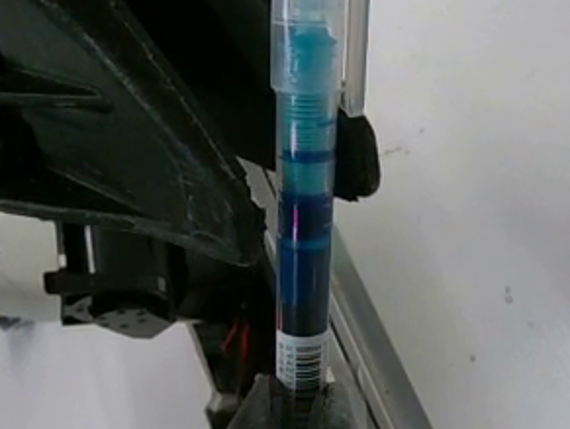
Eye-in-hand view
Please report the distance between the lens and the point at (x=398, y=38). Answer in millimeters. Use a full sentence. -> Relative to the camera, the point at (x=398, y=38) sits at a depth of 485 millimetres.
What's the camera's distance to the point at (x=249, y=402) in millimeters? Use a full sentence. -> As far as I can tell, the point at (x=249, y=402) is 129 millimetres from the camera.
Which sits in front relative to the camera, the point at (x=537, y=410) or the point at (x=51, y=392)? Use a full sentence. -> Checking the point at (x=537, y=410) against the point at (x=51, y=392), the one with less depth is the point at (x=537, y=410).
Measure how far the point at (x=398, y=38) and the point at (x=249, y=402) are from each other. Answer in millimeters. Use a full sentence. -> Between the point at (x=398, y=38) and the point at (x=249, y=402), the distance is 390 millimetres.
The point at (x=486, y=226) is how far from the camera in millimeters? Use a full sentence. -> From the viewpoint of this photo, the point at (x=486, y=226) is 409 millimetres away.
